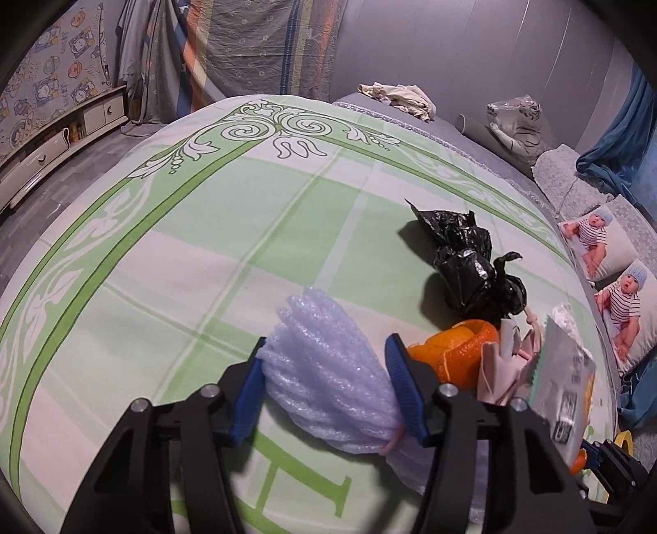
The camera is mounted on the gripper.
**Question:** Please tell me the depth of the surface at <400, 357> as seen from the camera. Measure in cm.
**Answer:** 9.7 cm.

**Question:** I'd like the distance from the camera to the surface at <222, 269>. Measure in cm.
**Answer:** 14.7 cm.

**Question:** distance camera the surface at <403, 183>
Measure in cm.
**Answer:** 26.8 cm.

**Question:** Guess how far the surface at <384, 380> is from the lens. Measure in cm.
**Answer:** 9.5 cm.

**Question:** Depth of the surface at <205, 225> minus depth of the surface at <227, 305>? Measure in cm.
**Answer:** 3.2 cm.

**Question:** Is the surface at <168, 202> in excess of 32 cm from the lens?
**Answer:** No.

